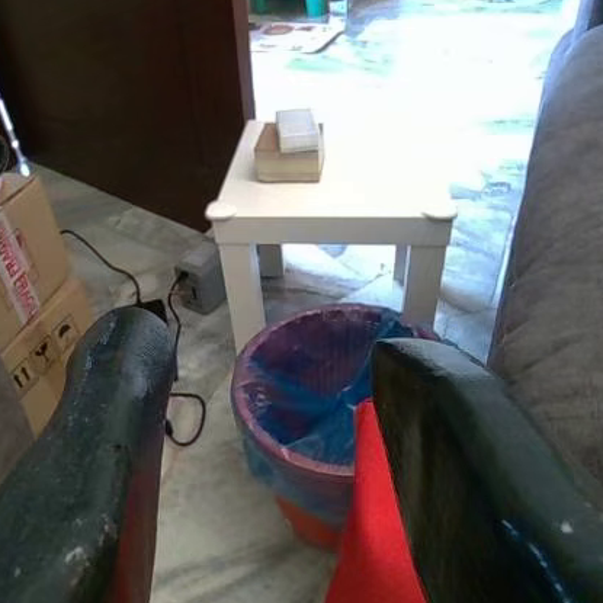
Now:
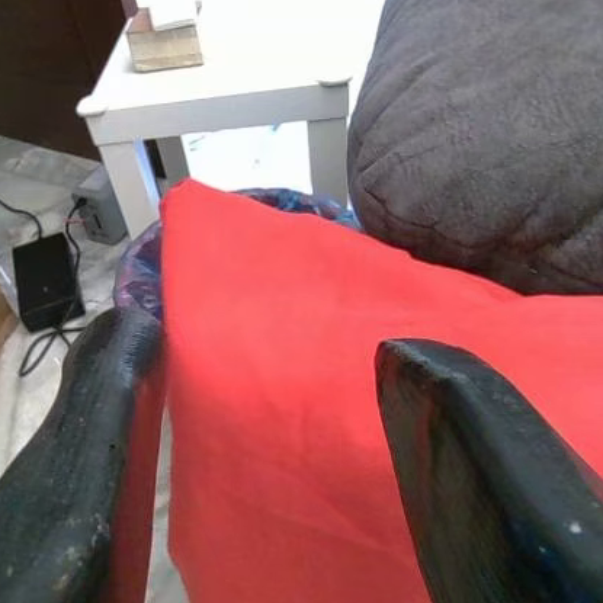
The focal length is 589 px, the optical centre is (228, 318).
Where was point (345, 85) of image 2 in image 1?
[449, 221]
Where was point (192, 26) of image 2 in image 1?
[315, 151]
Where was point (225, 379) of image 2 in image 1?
[409, 566]
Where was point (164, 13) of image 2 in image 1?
[292, 138]
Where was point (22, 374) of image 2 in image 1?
hidden
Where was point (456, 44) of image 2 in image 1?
[596, 328]
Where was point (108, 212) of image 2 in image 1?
[205, 286]
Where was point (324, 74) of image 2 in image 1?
[430, 204]
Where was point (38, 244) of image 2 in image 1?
[139, 308]
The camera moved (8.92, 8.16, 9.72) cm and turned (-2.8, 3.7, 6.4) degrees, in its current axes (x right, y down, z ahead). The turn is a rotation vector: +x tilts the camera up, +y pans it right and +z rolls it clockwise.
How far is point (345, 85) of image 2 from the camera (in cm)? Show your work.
Match in image 1: (449, 221)
Lens distortion: small
Corrected for the turn = (449, 221) rotated by (2.8, -3.7, -6.4) degrees = (395, 172)
Shift in y = 172 - 85 = 87 px
Pixels from centre = 172 - 318 = -146 px
Depth = (focal length * move down - pixels from centre * move ahead) / shift = (589 * 8.16 - (-146) * 9.72) / 87 = (4806.24 - (-1419.12)) / 87 = 6225.36 / 87 = 71.6 cm
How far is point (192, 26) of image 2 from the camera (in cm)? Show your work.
Match in image 1: (315, 151)
Lens distortion: small
Corrected for the turn = (315, 151) rotated by (2.8, -3.7, -6.4) degrees = (257, 114)
Shift in y = 114 - 26 = 88 px
Pixels from centre = 114 - 318 = -204 px
Depth = (focal length * move down - pixels from centre * move ahead) / shift = (589 * 8.16 - (-204) * 9.72) / 88 = (4806.24 - (-1982.88)) / 88 = 6789.12 / 88 = 77.1 cm
